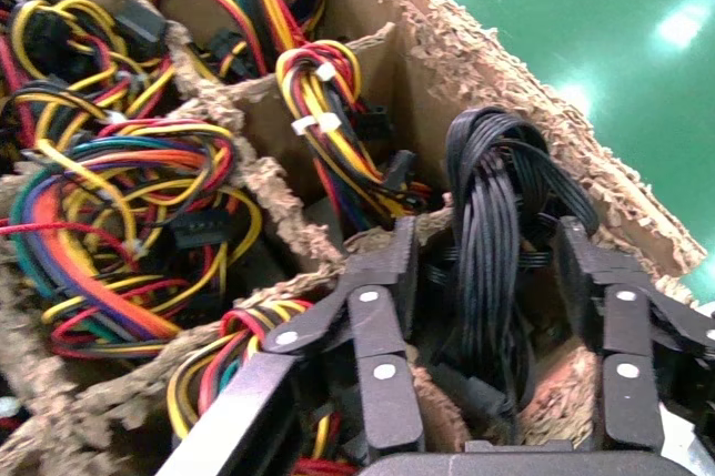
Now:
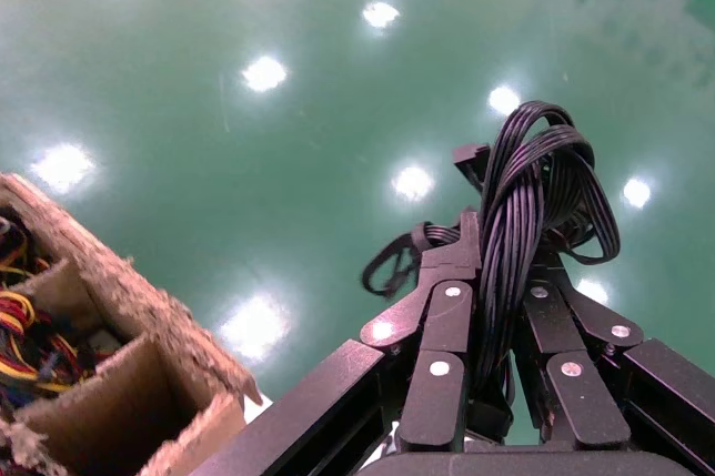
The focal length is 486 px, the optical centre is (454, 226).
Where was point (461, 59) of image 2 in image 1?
out of view
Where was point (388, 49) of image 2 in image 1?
out of view
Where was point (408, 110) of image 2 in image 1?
[615, 6]
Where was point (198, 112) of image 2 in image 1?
out of view
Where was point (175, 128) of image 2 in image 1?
hidden
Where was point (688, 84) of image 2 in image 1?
out of view
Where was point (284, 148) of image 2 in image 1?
hidden
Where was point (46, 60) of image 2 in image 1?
out of view
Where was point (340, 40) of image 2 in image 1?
out of view
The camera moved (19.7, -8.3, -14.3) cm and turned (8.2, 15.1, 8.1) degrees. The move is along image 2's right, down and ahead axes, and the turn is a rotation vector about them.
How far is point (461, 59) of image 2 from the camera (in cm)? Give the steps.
Same point in image 1: out of view, so can't triangulate
Depth ≈ 244.0 cm
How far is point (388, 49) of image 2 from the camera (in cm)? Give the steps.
Same point in image 1: out of view, so can't triangulate
Depth ≈ 226.7 cm
